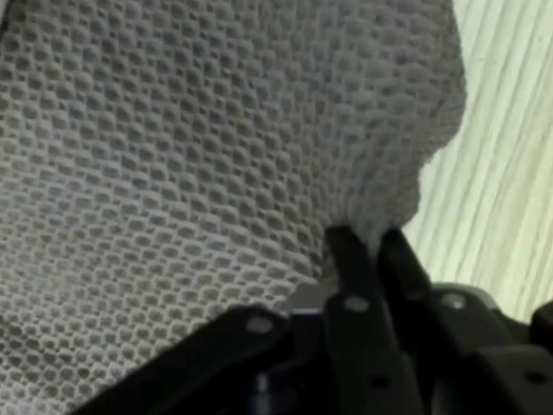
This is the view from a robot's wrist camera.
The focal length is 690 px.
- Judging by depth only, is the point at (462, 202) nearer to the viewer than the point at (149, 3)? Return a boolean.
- False
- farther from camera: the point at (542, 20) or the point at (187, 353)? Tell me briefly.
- That's the point at (542, 20).
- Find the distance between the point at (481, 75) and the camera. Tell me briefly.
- 9.8 in or so.
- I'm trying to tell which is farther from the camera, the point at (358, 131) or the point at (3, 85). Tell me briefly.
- The point at (3, 85) is the more distant one.
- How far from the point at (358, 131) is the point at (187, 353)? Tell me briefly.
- Around 2.7 in, point to point.
